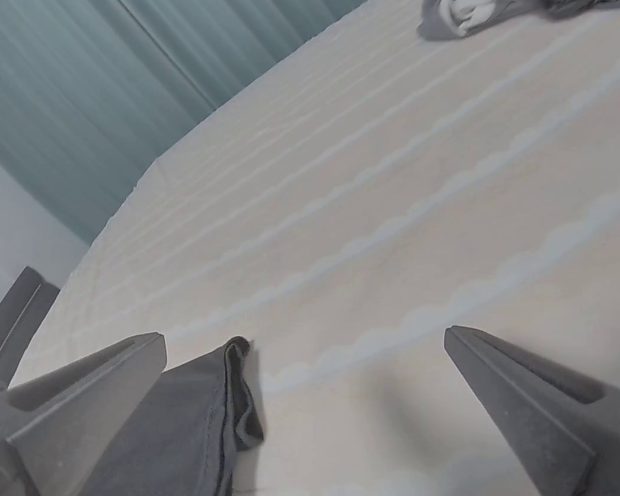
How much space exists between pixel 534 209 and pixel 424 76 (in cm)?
23.8

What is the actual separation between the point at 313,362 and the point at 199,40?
1582mm

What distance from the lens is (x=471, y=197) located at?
184 mm

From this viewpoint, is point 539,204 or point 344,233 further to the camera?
point 344,233

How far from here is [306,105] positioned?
49.2 centimetres

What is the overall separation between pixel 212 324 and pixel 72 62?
1840 millimetres

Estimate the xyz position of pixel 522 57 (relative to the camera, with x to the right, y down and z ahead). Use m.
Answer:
(0.206, -0.168, 0.219)

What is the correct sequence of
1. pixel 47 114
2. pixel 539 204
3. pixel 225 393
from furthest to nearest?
pixel 47 114 → pixel 225 393 → pixel 539 204

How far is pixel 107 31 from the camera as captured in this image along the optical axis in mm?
1115

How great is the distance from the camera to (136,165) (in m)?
1.694

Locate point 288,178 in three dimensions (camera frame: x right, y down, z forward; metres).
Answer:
(-0.025, -0.081, 0.356)

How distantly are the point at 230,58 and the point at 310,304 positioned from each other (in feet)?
4.943

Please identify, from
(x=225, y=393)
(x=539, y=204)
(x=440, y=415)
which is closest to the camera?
(x=440, y=415)

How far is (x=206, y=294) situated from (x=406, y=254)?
206 millimetres

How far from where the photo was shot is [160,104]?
1.437m

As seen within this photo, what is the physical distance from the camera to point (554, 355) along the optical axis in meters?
0.111

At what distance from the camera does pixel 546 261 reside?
0.439 feet

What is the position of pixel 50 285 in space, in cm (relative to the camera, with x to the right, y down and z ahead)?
(-181.1, 35.1, 177.3)

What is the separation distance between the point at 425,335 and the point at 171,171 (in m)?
0.910

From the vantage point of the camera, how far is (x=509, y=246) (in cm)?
15.1

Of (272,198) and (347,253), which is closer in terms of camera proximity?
(347,253)

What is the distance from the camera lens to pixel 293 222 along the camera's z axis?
0.294 meters

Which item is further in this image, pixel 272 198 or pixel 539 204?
pixel 272 198
